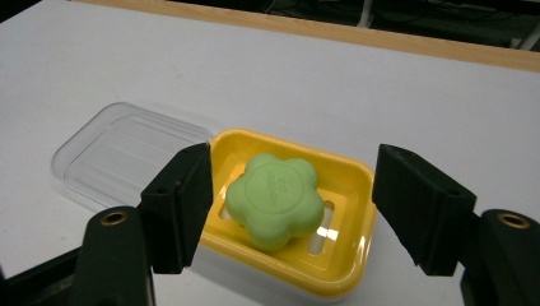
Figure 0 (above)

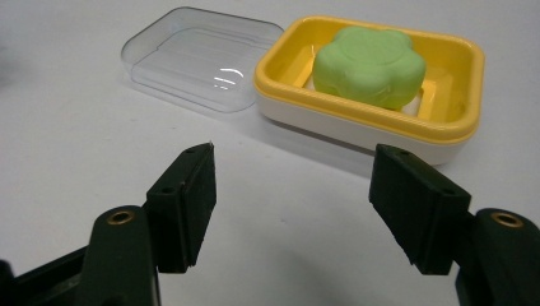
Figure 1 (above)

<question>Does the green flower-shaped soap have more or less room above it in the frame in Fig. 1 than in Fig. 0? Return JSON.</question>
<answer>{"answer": "less"}</answer>
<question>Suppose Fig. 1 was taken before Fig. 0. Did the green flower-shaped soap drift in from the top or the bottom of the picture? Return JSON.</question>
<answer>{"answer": "the top"}</answer>
